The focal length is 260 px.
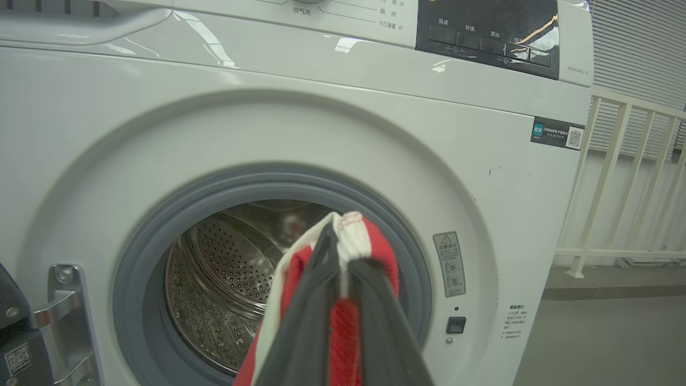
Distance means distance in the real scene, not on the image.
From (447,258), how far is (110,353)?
1.230 feet

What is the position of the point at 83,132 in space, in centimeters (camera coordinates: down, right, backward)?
(-6.3, -21.0, -19.9)

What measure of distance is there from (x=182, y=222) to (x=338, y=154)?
15.9cm

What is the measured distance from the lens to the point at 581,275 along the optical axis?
145.6 centimetres

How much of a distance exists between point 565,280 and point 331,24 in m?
1.795

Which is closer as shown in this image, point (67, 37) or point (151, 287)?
point (67, 37)

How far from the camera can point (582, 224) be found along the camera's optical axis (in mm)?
1421

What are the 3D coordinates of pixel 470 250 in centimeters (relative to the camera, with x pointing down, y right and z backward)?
(4.4, 14.0, -28.8)

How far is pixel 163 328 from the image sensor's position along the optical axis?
0.282 metres

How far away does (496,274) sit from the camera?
292 millimetres

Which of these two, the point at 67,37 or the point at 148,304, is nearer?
the point at 67,37

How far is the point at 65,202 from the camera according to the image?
0.708 ft

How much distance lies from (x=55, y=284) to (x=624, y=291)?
2.170 metres

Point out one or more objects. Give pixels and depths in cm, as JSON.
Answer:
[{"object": "dark control panel", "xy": [483, 32], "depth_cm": 22.1}]

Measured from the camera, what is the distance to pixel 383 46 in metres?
0.214

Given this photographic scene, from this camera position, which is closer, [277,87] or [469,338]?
[277,87]

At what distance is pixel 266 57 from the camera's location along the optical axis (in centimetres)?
20.6

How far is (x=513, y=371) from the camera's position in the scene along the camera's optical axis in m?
0.315
